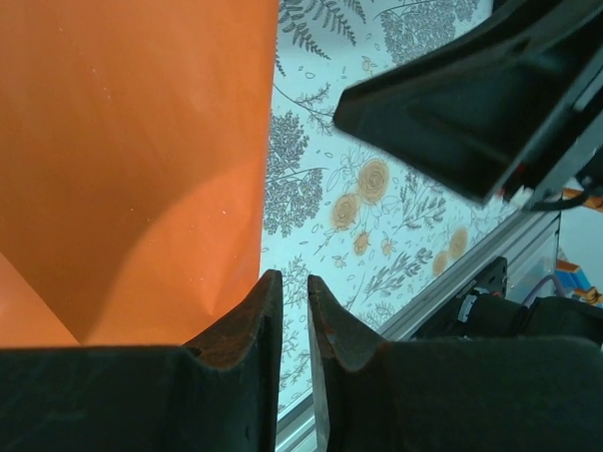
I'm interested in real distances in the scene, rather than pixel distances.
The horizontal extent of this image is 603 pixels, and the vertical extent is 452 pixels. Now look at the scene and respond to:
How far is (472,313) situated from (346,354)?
0.455m

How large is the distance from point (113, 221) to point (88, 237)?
1.3cm

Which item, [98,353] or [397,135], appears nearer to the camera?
[98,353]

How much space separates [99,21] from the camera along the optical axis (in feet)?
0.545

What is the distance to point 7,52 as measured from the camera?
0.149 m

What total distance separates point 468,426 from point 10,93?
18.9cm

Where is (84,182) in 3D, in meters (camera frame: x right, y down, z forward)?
(-0.097, -0.020, 0.171)

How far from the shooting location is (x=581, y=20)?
0.446 ft

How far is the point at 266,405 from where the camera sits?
0.085 metres

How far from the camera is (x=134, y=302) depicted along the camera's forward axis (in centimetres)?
19.2

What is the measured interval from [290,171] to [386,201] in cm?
11.8

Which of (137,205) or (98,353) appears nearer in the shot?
(98,353)

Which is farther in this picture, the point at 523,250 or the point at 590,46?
the point at 523,250

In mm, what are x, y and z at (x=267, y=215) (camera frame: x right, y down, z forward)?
(-24, -8, 274)

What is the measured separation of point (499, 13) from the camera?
0.609 ft

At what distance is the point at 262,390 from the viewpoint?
7.8 centimetres

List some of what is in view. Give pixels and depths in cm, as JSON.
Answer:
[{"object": "paper", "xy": [125, 161], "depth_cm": 18.0}]

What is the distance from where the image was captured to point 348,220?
329 mm
